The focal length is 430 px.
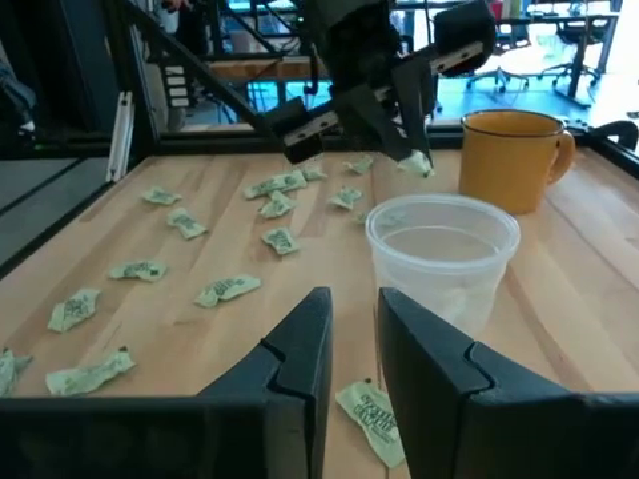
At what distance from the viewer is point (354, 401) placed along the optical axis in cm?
28.2

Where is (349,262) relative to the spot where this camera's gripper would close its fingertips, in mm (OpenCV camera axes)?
(18, 5, 313)

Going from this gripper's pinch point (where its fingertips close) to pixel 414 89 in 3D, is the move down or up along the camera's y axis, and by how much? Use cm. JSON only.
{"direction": "up", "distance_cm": 12.5}

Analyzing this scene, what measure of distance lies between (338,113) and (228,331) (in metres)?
0.190

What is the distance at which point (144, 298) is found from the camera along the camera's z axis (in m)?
0.387

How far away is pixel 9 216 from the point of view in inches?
96.72

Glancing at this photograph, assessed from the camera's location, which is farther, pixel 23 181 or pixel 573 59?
pixel 573 59

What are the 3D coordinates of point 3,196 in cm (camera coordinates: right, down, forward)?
(-198.1, -27.1, 270.4)

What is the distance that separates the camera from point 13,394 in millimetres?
298

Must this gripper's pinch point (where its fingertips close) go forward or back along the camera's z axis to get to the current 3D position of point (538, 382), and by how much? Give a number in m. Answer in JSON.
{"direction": "back", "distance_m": 0.047}

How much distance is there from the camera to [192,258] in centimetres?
44.2

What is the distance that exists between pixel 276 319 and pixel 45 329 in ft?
0.623

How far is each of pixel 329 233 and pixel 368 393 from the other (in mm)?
217

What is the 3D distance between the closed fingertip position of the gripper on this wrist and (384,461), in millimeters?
175

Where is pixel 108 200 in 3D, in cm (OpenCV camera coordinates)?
(-28.1, -5.3, 57.8)

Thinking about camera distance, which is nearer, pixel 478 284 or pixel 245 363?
pixel 245 363

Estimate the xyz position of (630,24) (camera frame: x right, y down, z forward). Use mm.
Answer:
(2725, -1884, 3732)

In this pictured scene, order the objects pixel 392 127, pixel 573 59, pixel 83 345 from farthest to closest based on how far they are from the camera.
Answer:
pixel 573 59 → pixel 83 345 → pixel 392 127

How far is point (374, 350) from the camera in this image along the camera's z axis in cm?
32.1

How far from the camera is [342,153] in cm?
70.2

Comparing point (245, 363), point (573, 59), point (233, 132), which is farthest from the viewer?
point (573, 59)

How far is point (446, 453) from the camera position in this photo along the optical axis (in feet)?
0.215

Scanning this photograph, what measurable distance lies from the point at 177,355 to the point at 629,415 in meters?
0.325

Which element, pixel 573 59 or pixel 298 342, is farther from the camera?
pixel 573 59

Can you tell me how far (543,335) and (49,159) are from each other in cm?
81.1

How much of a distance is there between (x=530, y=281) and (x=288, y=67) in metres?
1.343

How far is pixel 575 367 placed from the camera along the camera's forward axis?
0.296 meters
